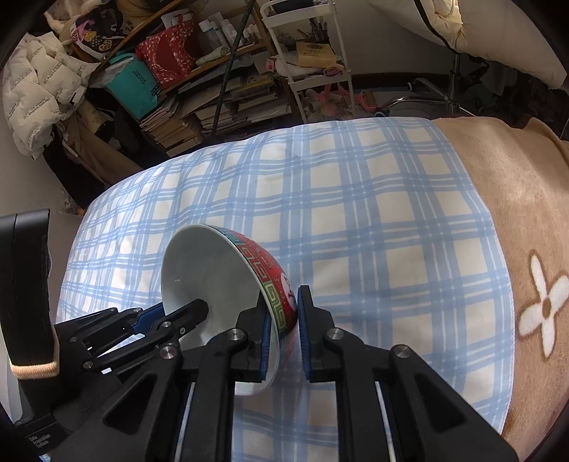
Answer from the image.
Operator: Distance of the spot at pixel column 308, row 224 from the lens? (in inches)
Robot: 7.4 inches, roughly.
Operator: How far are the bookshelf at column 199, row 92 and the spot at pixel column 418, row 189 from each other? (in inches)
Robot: ~38.0 inches
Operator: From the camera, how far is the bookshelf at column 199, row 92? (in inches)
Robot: Somewhere near 29.9 inches.
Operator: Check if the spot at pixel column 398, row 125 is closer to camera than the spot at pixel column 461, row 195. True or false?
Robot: false
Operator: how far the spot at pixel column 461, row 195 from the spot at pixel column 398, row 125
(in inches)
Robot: Close to 4.6 inches.
